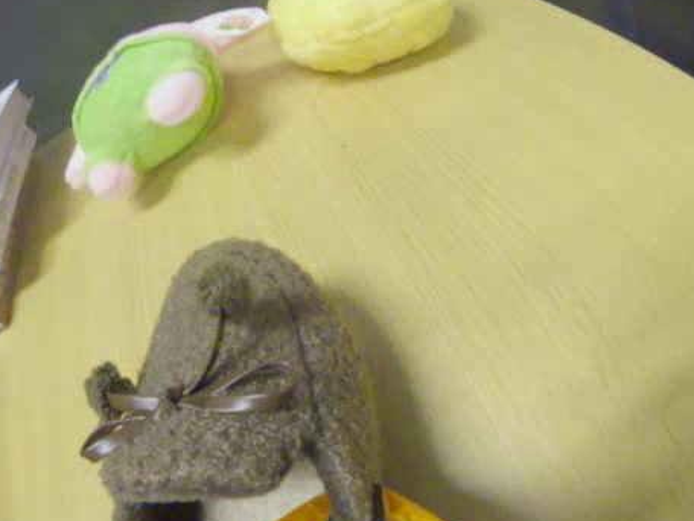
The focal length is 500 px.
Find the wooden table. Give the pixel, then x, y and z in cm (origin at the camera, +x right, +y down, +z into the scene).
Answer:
(598, 319), at (12.7, 3.2, 22.8)

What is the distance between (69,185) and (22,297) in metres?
0.148

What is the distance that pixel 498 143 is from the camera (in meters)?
0.313

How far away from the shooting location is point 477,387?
22.8cm

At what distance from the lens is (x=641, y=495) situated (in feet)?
0.560

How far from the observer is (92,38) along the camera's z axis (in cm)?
61.8

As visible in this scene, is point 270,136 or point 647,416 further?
point 270,136

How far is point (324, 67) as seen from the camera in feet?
1.318

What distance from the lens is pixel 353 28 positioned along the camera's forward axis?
364mm

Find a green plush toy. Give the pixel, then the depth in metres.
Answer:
(148, 105), 0.345 metres

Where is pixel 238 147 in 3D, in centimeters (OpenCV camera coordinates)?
(-9.0, -10.9, 39.8)

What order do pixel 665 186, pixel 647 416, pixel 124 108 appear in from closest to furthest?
pixel 647 416
pixel 665 186
pixel 124 108

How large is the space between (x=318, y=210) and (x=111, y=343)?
0.595ft

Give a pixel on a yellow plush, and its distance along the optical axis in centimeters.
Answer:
[361,6], 35.5 centimeters

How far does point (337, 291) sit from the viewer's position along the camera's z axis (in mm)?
289

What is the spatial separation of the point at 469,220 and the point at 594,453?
164 mm

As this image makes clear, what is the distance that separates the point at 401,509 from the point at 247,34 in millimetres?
413

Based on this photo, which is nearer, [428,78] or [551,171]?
[551,171]

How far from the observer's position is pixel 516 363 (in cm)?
22.9

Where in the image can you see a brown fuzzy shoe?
(233, 392)

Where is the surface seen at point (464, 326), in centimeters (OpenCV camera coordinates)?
(6.1, 3.9, 25.0)
